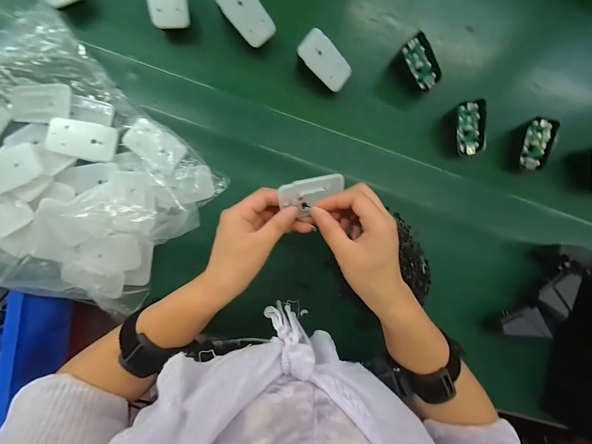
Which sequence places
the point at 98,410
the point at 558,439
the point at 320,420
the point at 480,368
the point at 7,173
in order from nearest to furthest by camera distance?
the point at 320,420
the point at 98,410
the point at 7,173
the point at 480,368
the point at 558,439

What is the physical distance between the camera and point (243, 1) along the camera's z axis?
320 mm

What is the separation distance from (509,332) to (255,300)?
0.351 m

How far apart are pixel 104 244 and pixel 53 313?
12.74 inches

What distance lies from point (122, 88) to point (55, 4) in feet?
0.358

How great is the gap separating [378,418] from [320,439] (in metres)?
0.046

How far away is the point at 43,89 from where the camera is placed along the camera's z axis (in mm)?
301

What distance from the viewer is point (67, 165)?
30.9 centimetres

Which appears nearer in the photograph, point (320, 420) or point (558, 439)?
point (320, 420)

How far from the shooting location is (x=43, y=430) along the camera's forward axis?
19.6 centimetres

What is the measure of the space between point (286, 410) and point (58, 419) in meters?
0.176

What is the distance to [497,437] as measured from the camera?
0.251 metres

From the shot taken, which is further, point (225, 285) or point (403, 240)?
point (403, 240)

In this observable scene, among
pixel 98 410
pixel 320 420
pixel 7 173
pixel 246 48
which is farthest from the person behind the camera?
pixel 246 48

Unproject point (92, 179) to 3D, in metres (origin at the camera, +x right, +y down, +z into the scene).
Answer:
(-0.237, -0.050, 0.314)

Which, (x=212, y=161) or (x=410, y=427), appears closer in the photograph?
(x=410, y=427)

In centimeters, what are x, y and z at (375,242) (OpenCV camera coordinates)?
(7.2, 1.9, 24.3)

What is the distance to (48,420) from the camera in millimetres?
204

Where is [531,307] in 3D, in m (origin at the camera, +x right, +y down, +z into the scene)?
(0.317, 0.115, 0.363)

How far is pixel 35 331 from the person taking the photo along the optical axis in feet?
1.502

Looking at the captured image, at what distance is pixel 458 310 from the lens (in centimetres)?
56.2

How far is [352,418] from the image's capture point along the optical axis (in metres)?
0.198

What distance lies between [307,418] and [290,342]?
56 millimetres
